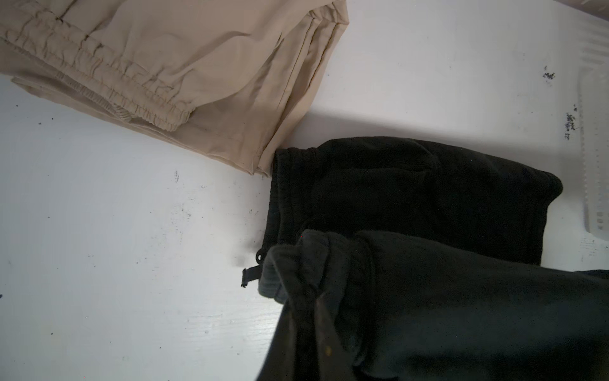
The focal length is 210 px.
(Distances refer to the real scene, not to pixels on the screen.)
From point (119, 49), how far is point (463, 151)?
0.429 meters

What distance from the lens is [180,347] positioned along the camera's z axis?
0.239 meters

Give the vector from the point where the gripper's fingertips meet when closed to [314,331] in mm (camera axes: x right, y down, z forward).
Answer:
(5, -2, -18)

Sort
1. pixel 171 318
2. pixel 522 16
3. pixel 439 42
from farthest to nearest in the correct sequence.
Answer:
pixel 522 16
pixel 439 42
pixel 171 318

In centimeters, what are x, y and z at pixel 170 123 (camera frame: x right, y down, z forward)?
(-14.0, -6.2, 22.6)

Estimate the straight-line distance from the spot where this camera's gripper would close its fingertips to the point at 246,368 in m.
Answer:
0.229

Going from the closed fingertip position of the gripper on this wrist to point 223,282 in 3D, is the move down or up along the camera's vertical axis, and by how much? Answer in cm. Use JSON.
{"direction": "down", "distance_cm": 5.6}

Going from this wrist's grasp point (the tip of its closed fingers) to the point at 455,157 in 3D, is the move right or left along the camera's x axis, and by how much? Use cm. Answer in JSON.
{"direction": "right", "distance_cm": 21.6}

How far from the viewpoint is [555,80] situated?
38.7 cm

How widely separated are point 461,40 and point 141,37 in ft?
1.465

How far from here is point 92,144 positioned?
232 mm

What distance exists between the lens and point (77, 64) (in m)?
0.202

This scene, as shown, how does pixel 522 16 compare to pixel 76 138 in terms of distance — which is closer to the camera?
pixel 76 138

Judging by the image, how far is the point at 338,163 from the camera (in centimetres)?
26.5

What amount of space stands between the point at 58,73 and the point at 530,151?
0.652 metres

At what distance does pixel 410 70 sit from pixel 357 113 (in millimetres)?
111

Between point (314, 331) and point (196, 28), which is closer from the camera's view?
point (314, 331)

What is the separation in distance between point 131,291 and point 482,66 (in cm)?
57.7

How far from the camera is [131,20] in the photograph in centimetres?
20.5

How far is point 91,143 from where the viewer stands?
0.760ft

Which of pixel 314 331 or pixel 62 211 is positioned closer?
pixel 314 331

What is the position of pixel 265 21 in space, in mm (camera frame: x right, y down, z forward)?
(-41, -166, 232)

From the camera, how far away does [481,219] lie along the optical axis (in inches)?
12.46

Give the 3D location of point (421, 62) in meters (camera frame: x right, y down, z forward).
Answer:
(0.181, -0.176, 0.328)

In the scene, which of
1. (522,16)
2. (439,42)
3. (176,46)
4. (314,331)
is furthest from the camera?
(522,16)

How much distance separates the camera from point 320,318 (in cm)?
7.9

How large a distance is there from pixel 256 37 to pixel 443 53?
0.976 feet
